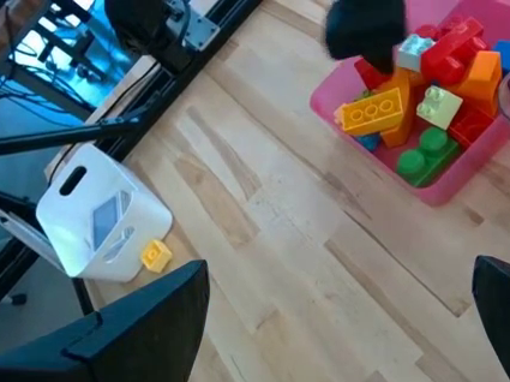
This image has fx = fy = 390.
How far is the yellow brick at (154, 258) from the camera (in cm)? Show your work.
Actual size ≈ 4.0 cm
Opposite edges: (147, 269), (164, 244)
Size in pixels = √((164 − 147)² + (269 − 244)²) = 30 px
Distance = focal length × actual size ÷ size in pixels = 390 × 4.0 ÷ 30 = 52.0 cm
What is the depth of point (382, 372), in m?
0.368
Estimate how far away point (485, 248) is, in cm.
36.5
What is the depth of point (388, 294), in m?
0.392
